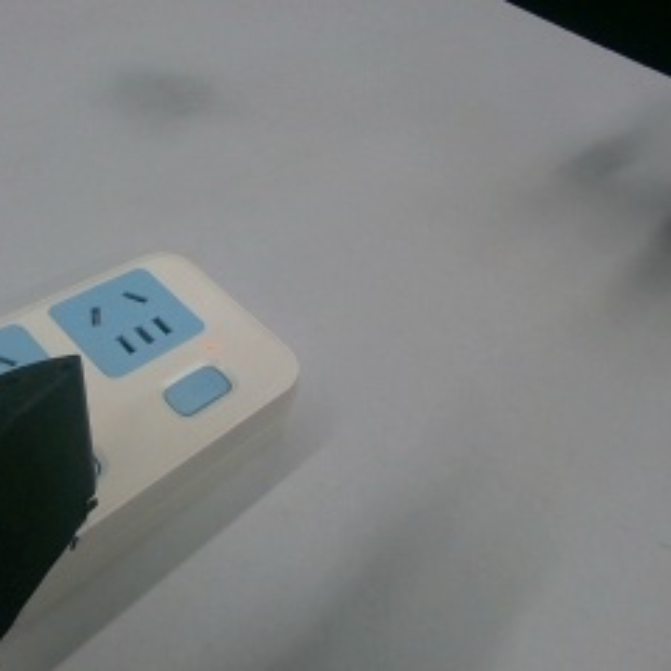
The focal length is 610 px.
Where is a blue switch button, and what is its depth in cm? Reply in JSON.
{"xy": [205, 384], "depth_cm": 17.3}
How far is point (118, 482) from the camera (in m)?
0.15
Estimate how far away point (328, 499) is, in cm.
18.9
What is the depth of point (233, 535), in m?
0.18
